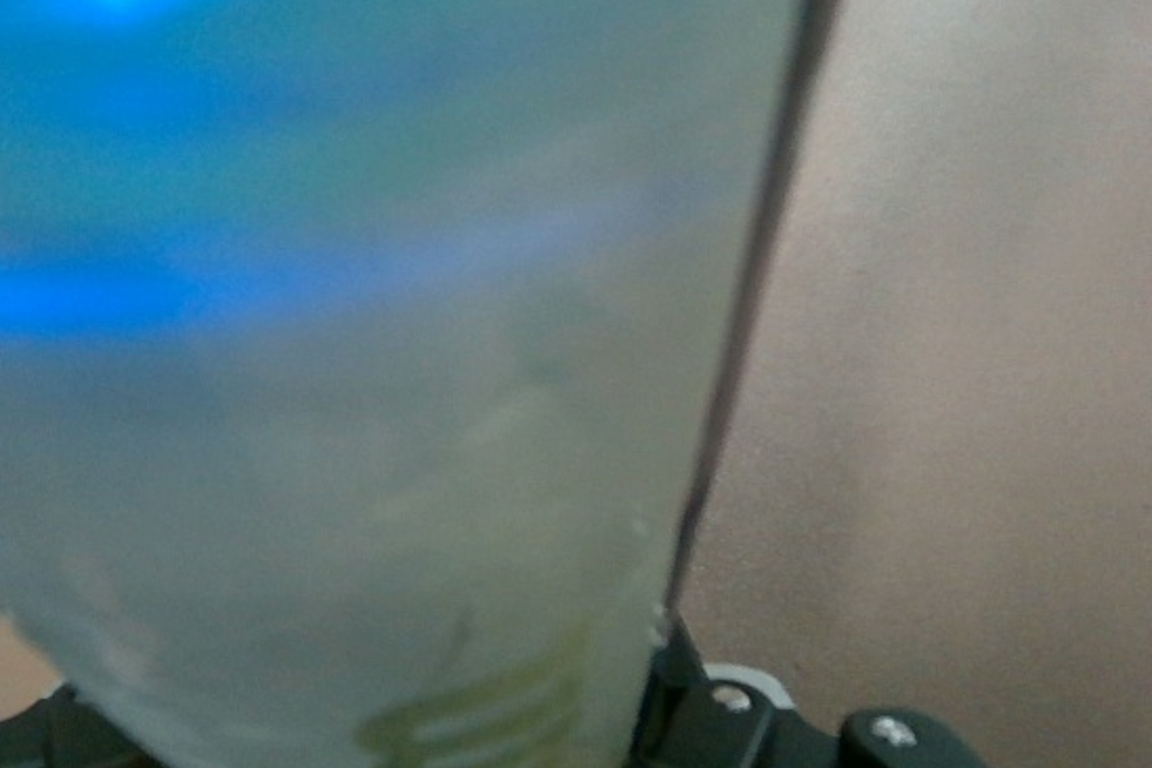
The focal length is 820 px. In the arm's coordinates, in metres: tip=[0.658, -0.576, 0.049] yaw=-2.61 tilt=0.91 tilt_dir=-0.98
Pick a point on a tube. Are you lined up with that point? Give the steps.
Tube: at (336, 349)
Going straight down, the gripper lands at: (436, 641)
Gap right in the picture ≈ -0.007 m
Gap up in the picture ≈ 0.014 m
Picture right, in the arm's axes = (cos(yaw), sin(yaw)) = (cos(-2.61), sin(-2.61)) = (-0.862, -0.507)
Picture up, in the arm's axes = (-sin(yaw), cos(yaw)) = (0.507, -0.862)
Move = gap right × picture right + gap up × picture up = -0.007 × (-0.862, -0.507) + 0.014 × (0.507, -0.862) = (0.013, -0.009) m
New position = tip + move = (0.658, -0.576) + (0.013, -0.009) = (0.671, -0.585) m
Length of the move = √(0.013² + (-0.009)²) = 0.016 m
Lined up (within 0.02 m)? 0.016 < 0.02, so yes
